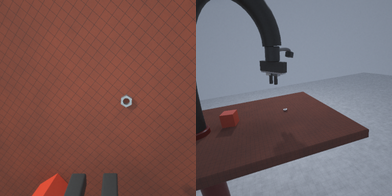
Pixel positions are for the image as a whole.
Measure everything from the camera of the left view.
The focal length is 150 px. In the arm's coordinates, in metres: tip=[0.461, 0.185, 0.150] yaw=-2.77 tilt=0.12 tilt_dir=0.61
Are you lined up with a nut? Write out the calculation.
Nut: pixel (123, 103)
Where the gripper would land: (114, 116)
Gap right in the picture ~ 0.016 m
Gap up in the picture ~ 0.026 m
Picture right, in the arm's axes = (cos(yaw), sin(yaw)) = (cos(-2.77), sin(-2.77)) = (-0.932, -0.363)
Picture up, in the arm's axes = (-sin(yaw), cos(yaw)) = (0.363, -0.932)
Move = gap right * picture right + gap up * picture up = 0.016 * (-0.932, -0.363) + 0.026 * (0.363, -0.932) = (-0.005, -0.030) m
Goal = tip + move = (0.461, 0.185) + (-0.005, -0.030) = (0.456, 0.155) m
Distance to move = sqrt((-0.005)**2 + (-0.030)**2) = 0.030 m
Lined up (within 0.02 m)? 0.030 >= 0.02, so no
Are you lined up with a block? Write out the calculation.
Block: pixel (50, 189)
Where the gripper would land: (114, 116)
Gap right in the picture ~ -0.106 m
Gap up in the picture ~ -0.125 m
Picture right, in the arm's axes = (cos(yaw), sin(yaw)) = (cos(-2.77), sin(-2.77)) = (-0.932, -0.363)
Picture up, in the arm's axes = (-sin(yaw), cos(yaw)) = (0.363, -0.932)
Move = gap right * picture right + gap up * picture up = -0.106 * (-0.932, -0.363) + (-0.125) * (0.363, -0.932) = (0.053, 0.155) m
Goal = tip + move = (0.461, 0.185) + (0.053, 0.155) = (0.514, 0.340) m
Distance to move = sqrt(0.053**2 + 0.155**2) = 0.164 m
Lined up (within 0.02 m)? 0.164 >= 0.02, so no
